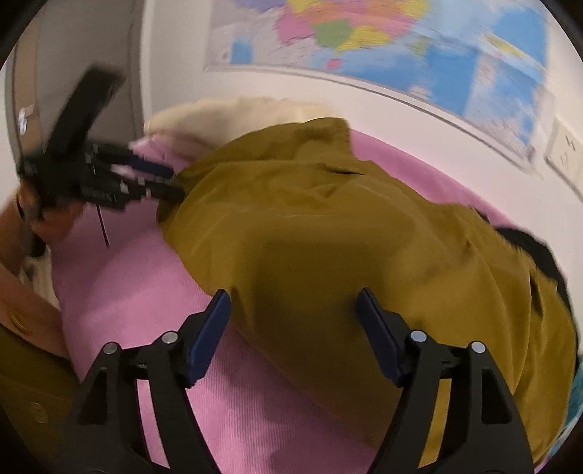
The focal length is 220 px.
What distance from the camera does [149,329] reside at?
16.2cm

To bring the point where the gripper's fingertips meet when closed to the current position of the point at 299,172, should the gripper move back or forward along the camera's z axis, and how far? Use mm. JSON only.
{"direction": "forward", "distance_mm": 97}

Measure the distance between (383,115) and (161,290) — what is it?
434 millimetres

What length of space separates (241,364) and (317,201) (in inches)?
6.32

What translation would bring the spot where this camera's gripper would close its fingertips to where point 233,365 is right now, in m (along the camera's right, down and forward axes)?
(-0.051, 0.068, 0.026)

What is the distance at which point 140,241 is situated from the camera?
0.233 meters

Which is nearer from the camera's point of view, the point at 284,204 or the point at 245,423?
the point at 245,423

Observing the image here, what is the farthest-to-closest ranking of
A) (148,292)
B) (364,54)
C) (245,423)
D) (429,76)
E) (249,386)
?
(364,54)
(429,76)
(148,292)
(249,386)
(245,423)

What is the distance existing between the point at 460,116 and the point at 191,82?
92.5cm

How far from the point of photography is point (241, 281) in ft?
0.446

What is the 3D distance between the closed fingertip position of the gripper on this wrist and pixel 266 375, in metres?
0.082

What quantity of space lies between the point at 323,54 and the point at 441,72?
0.782 feet

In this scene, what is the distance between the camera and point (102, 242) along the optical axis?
220 millimetres

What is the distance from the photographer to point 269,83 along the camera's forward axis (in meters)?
0.474

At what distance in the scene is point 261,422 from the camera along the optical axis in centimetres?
12.4

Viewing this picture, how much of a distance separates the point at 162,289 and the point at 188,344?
15.9cm

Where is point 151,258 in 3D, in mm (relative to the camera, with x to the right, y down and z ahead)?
(-164, 26, 218)

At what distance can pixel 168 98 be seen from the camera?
34.69 inches

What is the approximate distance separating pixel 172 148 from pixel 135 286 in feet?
0.925

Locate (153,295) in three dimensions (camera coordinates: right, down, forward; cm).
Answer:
(-14.2, 6.0, 18.8)

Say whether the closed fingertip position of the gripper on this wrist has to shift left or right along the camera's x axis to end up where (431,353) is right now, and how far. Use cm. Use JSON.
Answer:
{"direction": "right", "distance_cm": 4.7}

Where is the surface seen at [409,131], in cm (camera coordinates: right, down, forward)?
(20.3, -18.5, 33.1)

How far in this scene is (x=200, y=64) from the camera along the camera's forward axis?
597 millimetres

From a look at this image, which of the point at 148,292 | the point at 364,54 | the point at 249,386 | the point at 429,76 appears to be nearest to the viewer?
the point at 249,386

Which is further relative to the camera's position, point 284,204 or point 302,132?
point 302,132

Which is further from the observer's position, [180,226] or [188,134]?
[188,134]

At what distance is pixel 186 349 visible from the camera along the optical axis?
66 mm
